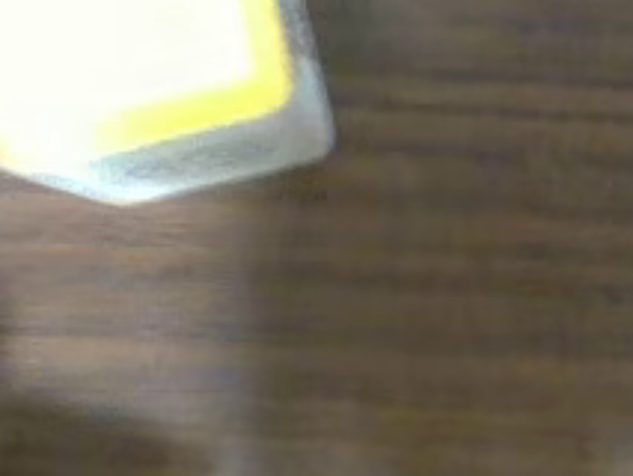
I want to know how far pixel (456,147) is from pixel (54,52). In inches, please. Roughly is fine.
It comes to 2 in.
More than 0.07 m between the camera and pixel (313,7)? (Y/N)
Y.
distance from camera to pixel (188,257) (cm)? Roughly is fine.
Somewhere near 14 cm.
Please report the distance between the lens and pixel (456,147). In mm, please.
It's about 132 mm away.
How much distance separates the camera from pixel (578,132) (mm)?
Roughly 129 mm from the viewpoint.
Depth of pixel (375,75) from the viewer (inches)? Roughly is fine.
The depth is 5 in.
